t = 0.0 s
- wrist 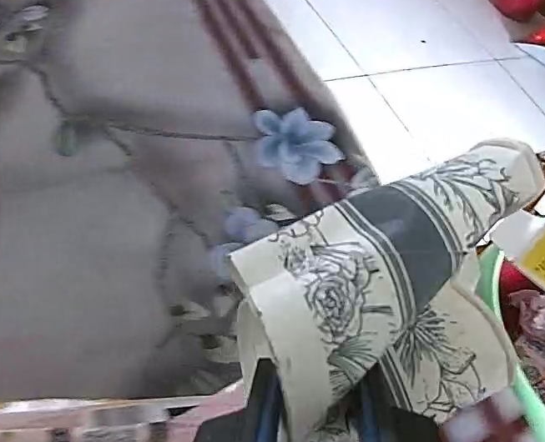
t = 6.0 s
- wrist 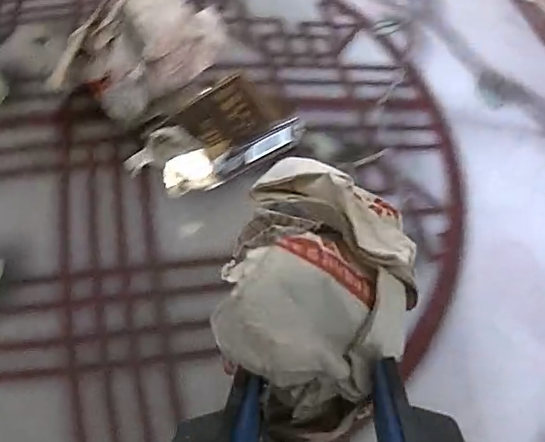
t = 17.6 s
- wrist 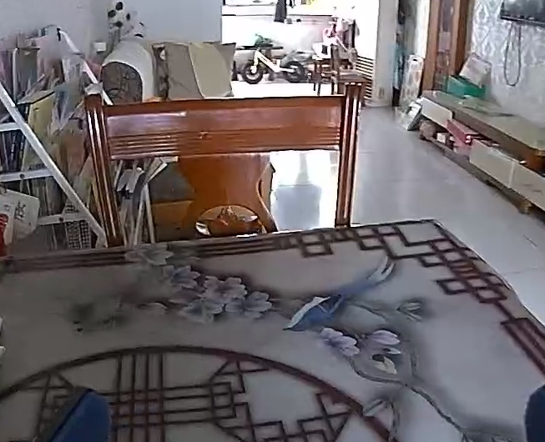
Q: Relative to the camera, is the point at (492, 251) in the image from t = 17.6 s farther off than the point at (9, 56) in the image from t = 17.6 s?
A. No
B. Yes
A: B
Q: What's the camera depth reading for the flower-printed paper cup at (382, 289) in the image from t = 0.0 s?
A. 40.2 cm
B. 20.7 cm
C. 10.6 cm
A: C
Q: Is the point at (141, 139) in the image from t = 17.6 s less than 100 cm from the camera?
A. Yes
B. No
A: A
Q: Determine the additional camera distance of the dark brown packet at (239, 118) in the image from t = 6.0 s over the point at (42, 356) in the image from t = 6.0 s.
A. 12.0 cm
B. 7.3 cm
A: B
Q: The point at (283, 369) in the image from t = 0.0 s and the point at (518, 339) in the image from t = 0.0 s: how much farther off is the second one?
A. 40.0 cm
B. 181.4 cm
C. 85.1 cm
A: A
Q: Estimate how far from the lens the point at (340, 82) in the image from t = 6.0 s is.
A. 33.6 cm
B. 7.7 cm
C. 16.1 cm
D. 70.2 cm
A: A
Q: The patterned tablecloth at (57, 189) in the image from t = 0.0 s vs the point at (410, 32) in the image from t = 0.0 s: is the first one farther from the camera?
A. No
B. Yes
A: A
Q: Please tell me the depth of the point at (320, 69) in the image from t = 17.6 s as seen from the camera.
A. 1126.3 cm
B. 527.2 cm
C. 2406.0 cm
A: B
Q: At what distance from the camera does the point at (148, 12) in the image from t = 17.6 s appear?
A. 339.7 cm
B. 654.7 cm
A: A
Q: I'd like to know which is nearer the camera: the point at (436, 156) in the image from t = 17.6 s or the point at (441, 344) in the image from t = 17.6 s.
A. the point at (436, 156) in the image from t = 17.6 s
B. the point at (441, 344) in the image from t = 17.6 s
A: B
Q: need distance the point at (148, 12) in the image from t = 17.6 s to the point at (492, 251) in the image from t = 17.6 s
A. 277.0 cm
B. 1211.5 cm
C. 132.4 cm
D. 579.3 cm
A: A
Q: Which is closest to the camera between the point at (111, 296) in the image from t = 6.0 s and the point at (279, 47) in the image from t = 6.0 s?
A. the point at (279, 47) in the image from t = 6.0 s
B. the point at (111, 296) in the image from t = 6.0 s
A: B
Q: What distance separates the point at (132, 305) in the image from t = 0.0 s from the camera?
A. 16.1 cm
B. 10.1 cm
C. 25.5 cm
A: C
